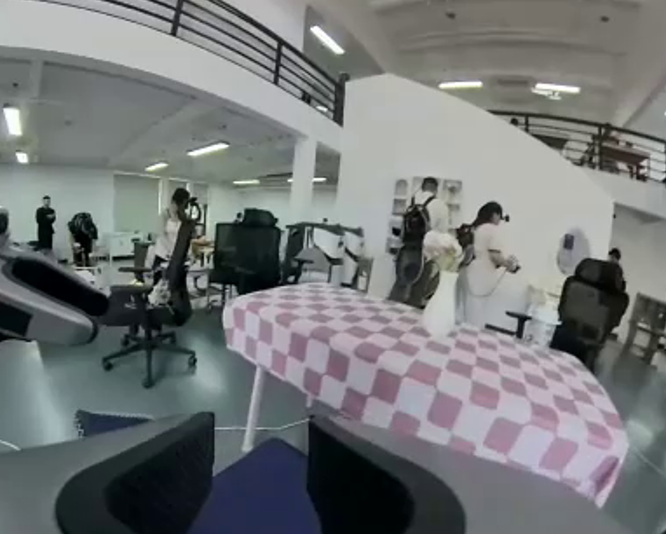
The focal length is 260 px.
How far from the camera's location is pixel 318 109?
3.90 metres

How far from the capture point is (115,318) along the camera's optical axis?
1.19m

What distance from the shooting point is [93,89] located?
78.94 inches

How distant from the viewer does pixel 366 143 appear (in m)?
4.00

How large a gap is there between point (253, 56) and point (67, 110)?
8.949ft

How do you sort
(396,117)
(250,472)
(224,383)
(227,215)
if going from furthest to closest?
1. (227,215)
2. (396,117)
3. (224,383)
4. (250,472)

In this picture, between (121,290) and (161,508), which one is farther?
(121,290)

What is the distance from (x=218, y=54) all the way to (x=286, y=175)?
365.6 centimetres

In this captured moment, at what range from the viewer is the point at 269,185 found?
19.941 feet

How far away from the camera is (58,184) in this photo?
137.73 inches

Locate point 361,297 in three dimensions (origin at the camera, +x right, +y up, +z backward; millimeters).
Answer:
(128, -132, -1174)

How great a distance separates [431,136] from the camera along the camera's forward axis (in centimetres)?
355.5

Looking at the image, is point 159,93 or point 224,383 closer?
point 224,383

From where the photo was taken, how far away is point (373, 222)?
13.072 ft

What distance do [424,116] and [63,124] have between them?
5.46 m

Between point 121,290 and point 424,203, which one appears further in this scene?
point 424,203

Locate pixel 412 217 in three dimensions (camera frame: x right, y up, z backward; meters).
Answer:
(0.843, 0.523, -2.847)

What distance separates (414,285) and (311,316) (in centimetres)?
232.3

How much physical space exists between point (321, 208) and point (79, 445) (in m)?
5.34

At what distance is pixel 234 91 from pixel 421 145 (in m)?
2.52

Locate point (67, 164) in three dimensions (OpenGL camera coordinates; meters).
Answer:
(-5.384, 2.408, -3.594)

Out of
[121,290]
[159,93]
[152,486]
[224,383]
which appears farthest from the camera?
[159,93]

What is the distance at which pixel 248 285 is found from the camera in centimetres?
208.0
